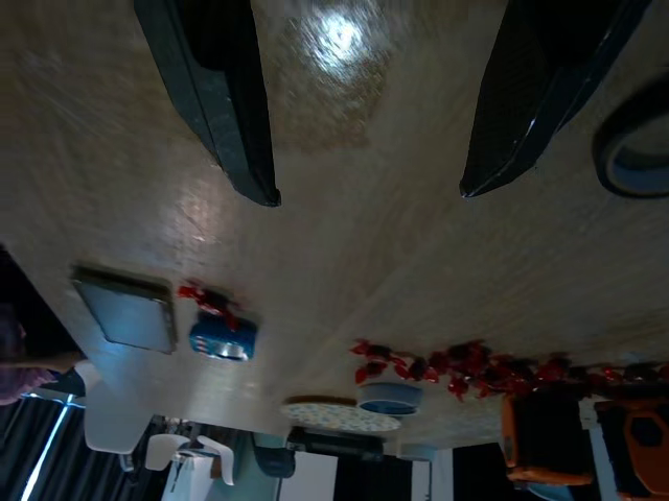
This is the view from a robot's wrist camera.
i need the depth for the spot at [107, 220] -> About 272 millimetres.
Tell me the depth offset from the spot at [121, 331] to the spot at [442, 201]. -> -222 millimetres, approximately.
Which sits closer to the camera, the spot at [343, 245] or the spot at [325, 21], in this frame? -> The spot at [325, 21], it seems.
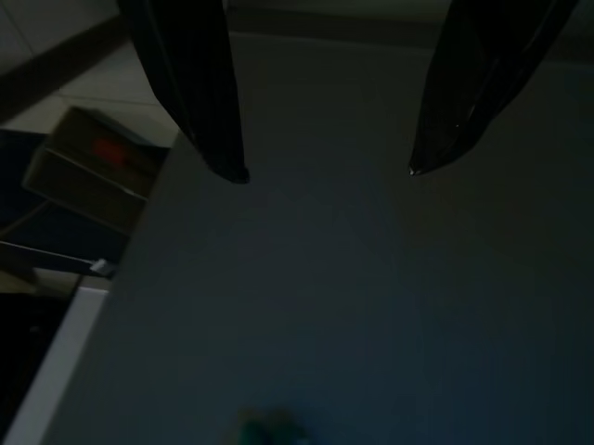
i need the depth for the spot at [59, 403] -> About 440 millimetres.
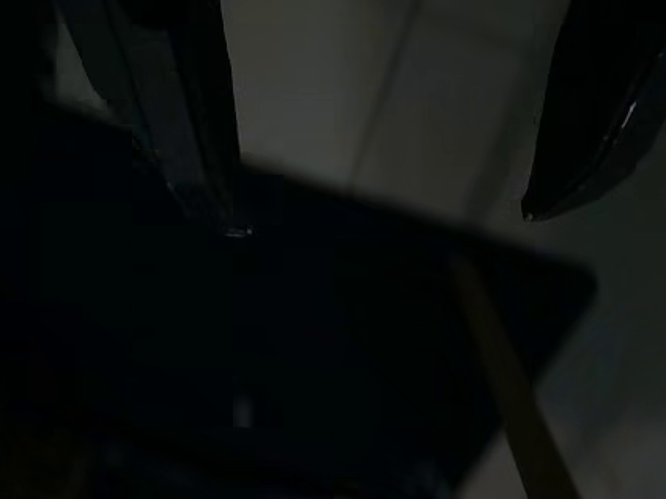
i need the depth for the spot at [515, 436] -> About 616 millimetres.
